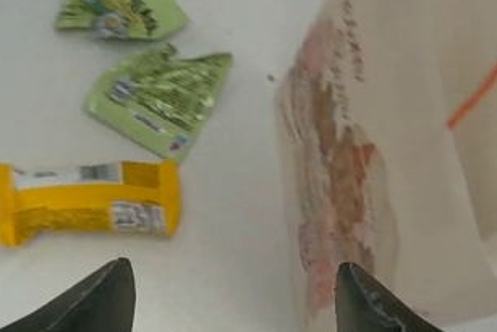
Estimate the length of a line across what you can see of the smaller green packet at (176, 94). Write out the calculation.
Real size ~ 8.3 cm
Edges: (120, 63), (209, 113)
Size in pixels = sqrt((209 - 120)**2 + (113 - 63)**2) = 102 px
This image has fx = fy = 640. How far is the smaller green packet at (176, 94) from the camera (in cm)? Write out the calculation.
Distance = focal length * real size / size in pixels = 640 * 8.3 / 102 = 52.1 cm
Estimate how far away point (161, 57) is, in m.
0.51
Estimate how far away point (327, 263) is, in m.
0.42
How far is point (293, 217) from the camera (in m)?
0.50
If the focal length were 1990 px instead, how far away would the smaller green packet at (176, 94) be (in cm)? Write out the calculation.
Distance = focal length * real size / size in pixels = 1990 * 8.3 / 102 = 161.9 cm
